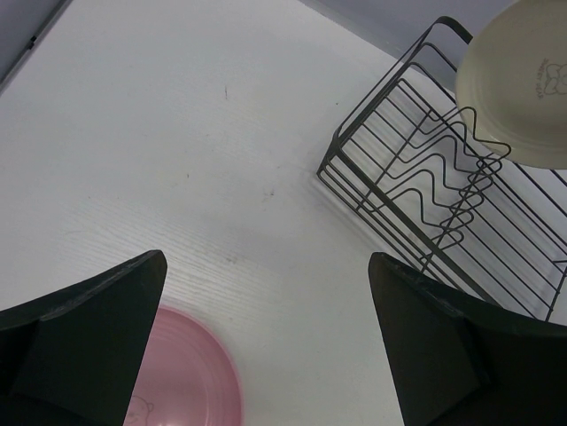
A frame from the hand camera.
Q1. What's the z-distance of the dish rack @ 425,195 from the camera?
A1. 45.2 centimetres

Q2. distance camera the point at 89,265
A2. 32.3 centimetres

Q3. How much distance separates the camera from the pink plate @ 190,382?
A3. 32.2 centimetres

